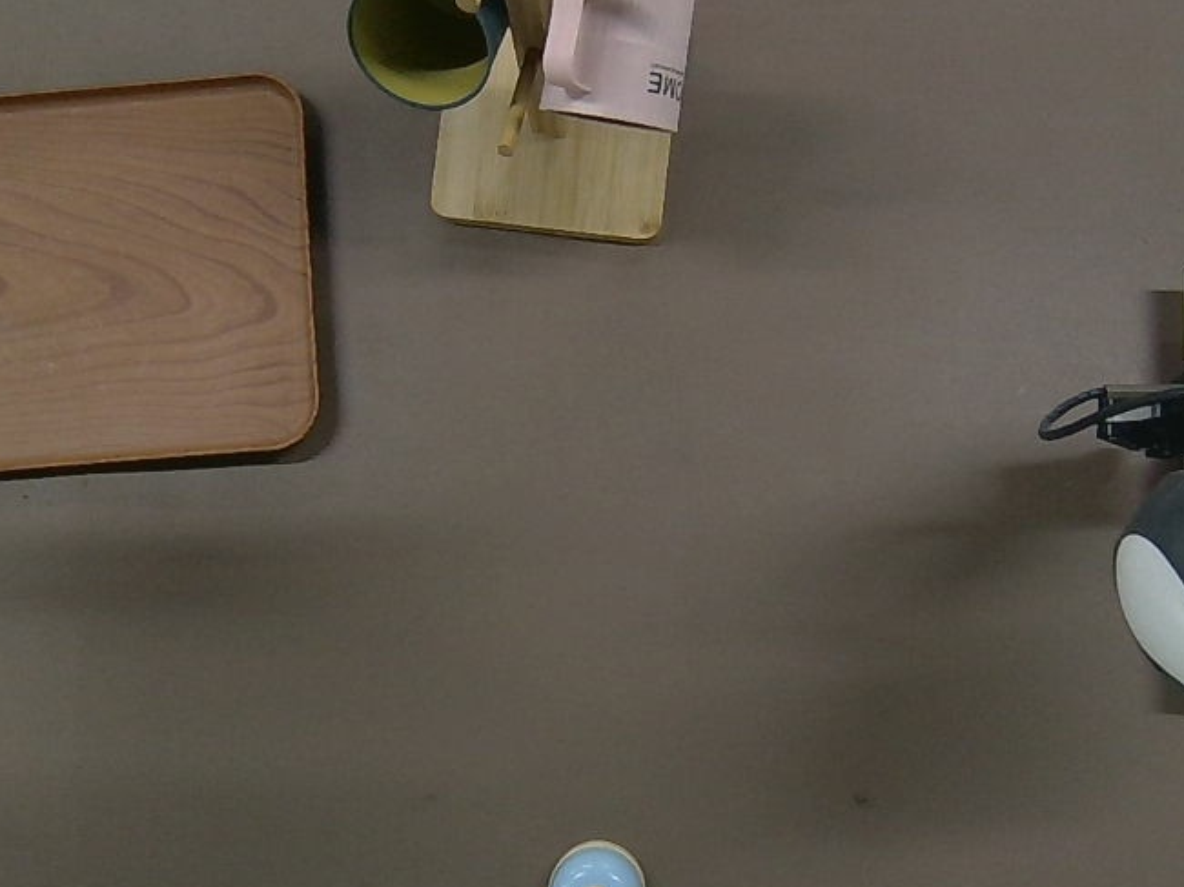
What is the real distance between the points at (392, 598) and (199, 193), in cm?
31.4
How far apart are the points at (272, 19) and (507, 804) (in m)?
0.573
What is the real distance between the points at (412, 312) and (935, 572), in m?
0.403
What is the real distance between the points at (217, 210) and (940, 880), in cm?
67.3
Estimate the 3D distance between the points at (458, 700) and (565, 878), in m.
0.138
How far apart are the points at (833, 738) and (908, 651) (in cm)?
7.8
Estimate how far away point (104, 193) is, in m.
0.867
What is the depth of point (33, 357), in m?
0.853
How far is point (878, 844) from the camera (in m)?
0.838
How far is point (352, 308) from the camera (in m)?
0.870
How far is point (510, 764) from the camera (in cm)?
83.8
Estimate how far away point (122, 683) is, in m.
0.840
